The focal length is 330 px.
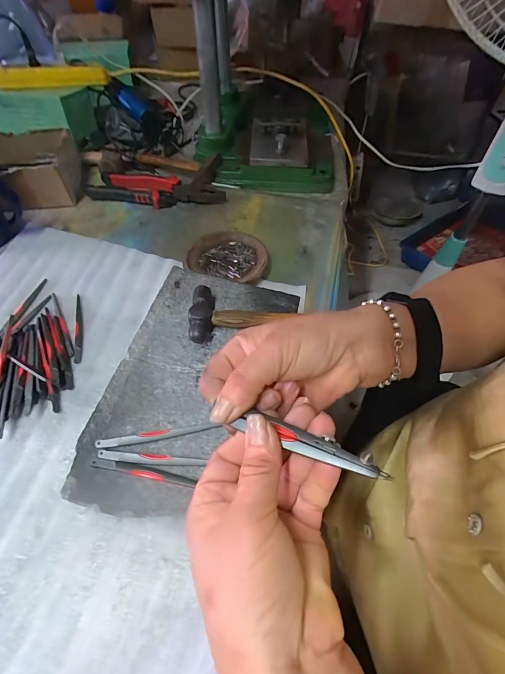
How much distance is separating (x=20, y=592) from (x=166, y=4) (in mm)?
1110

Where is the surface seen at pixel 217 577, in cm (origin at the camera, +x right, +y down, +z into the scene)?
(-1.5, 10.6, 14.7)

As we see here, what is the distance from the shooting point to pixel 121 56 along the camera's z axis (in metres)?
0.741

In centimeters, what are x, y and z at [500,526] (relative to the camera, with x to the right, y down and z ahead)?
(14.2, 10.8, 19.2)

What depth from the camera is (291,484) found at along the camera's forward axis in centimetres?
19.2

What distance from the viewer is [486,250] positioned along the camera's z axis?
1.254m

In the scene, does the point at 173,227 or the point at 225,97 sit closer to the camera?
the point at 173,227

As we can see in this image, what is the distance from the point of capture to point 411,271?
124.9cm

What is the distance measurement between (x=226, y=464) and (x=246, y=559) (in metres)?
0.064

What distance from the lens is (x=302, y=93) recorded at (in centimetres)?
68.3

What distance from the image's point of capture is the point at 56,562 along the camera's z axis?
0.272m

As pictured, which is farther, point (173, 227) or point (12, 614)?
point (173, 227)

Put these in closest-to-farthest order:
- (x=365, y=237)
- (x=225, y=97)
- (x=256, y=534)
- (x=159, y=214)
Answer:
(x=256, y=534), (x=159, y=214), (x=225, y=97), (x=365, y=237)

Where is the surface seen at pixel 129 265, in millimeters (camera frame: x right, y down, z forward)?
(-172, -99, 466)

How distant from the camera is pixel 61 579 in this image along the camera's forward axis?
264 mm

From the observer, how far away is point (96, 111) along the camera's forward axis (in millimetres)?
675

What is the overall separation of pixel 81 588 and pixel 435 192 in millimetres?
1737

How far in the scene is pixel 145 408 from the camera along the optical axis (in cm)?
29.0

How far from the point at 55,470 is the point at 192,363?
0.162 m

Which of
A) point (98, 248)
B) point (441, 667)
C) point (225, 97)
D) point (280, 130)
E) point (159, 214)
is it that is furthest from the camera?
point (225, 97)

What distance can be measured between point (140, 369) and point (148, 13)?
100.8 cm

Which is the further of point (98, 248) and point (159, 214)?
point (159, 214)

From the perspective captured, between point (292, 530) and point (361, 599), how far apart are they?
194mm
